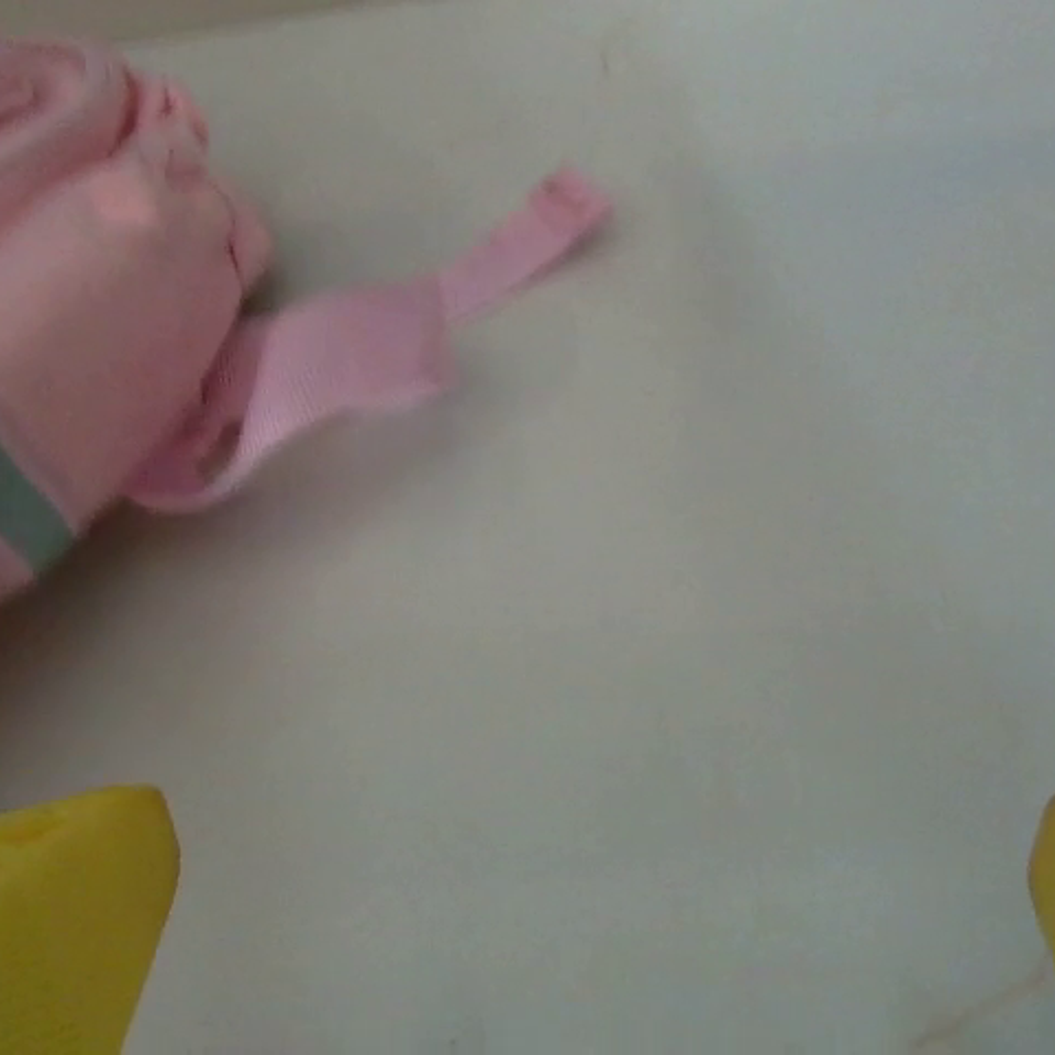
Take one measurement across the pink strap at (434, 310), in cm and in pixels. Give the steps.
True size ≈ 12.4 cm
Opposite edges: (174, 439), (594, 232)
Size in the image = √((594 − 174)² + (439 − 232)²) = 468 px
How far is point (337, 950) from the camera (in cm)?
14.1
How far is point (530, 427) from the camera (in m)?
0.203
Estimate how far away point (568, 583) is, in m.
0.177
